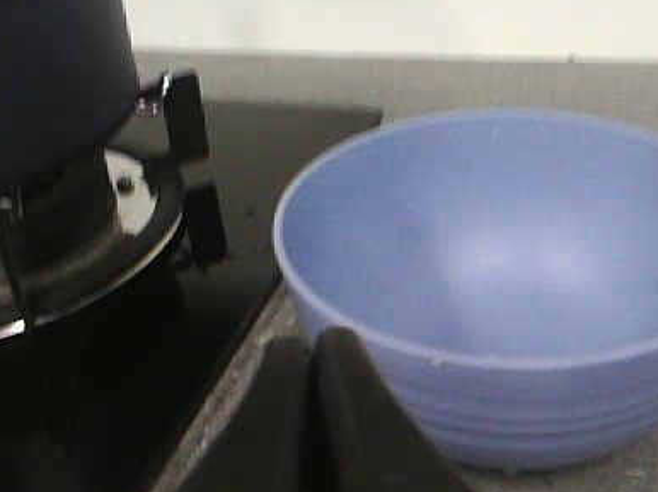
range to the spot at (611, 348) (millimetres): 305
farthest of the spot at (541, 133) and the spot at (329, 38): spot at (329, 38)
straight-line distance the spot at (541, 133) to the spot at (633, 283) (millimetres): 67
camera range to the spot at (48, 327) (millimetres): 354
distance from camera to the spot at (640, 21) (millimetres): 534
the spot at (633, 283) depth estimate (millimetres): 312
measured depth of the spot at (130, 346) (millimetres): 340
